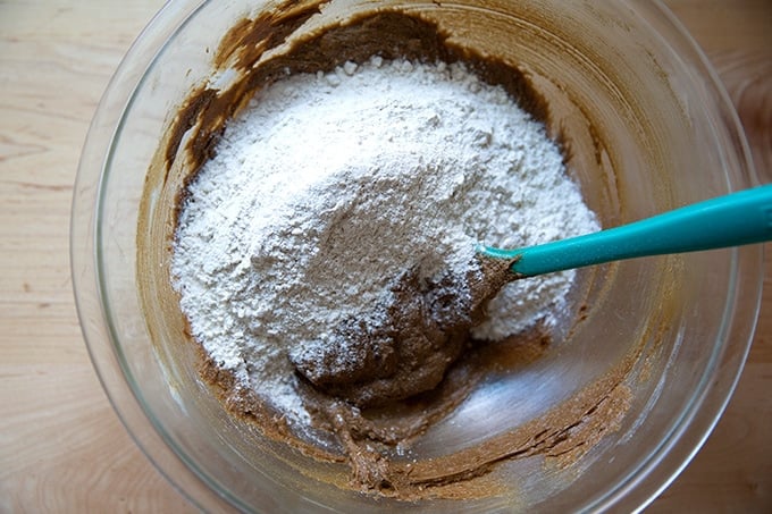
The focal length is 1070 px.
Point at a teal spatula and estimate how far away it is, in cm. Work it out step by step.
Pixel: (655, 234)
Endpoints: (483, 254), (771, 211)
Size in the image = √((771 - 483)² + (254 - 211)²) = 291 px
Real size ≈ 11.5 cm
Distance from the camera = focal length · real size / size in the image = 1070 · 11.5 / 291 = 42.3 cm
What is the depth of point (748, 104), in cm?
52.6
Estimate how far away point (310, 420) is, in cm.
50.2
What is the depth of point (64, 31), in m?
0.517
